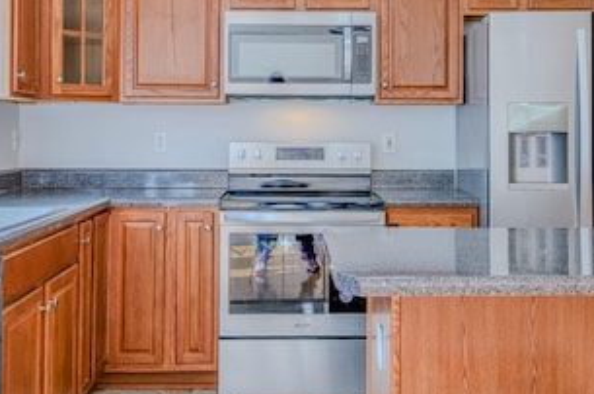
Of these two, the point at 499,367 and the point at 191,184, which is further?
the point at 191,184

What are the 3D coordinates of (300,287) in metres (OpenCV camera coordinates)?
(0.02, 0.40, 3.13)

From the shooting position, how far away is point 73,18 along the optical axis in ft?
10.6

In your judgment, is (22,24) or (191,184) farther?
(191,184)

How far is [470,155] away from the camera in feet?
11.1

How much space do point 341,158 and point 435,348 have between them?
207 cm

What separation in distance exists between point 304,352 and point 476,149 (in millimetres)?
1243

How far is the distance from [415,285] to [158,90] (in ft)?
7.62

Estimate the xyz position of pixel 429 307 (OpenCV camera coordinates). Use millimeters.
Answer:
(299, 244, 1559)

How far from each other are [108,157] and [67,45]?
70 centimetres

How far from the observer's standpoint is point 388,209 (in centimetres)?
313

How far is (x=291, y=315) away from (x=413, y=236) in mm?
1427

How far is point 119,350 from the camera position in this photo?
10.6 feet

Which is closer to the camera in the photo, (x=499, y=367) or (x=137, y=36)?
(x=499, y=367)

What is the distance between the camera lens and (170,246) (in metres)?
3.19

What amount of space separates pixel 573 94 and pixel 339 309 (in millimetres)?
1434

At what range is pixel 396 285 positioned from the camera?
1.35 m

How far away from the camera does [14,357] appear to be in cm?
216

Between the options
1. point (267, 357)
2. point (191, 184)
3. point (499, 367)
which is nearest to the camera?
point (499, 367)

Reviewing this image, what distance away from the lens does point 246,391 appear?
3147mm

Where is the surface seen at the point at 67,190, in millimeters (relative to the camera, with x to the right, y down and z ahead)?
(-1202, -44, 3592)

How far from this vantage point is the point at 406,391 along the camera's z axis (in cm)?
158

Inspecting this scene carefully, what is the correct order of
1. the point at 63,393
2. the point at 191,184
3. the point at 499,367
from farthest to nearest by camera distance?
the point at 191,184
the point at 63,393
the point at 499,367
